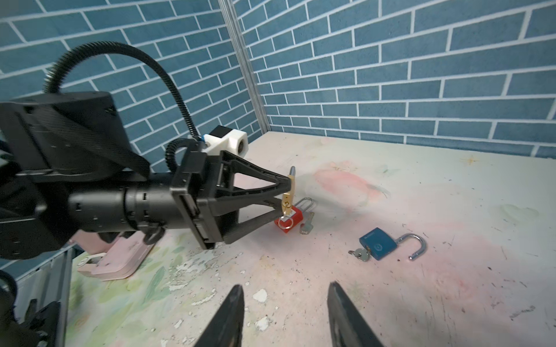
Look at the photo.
(1) If a detector's box slid from the blue padlock located at 379,245 onto the red padlock located at 288,224 by mistake, did it slide left or right?
Solution: left
(2) Counting items across the picture from one side, which side, right or left, should you count from for the blue padlock located at 379,245 to be counted before the red padlock located at 288,224?
Solution: right
(3) Coming at the key located at 362,254 from the side nearest the gripper: is that from the right or left in the image?
Solution: left
(4) To shove the key located at 362,254 toward the middle of the image, which side of it do you press on, right or left?
Solution: right
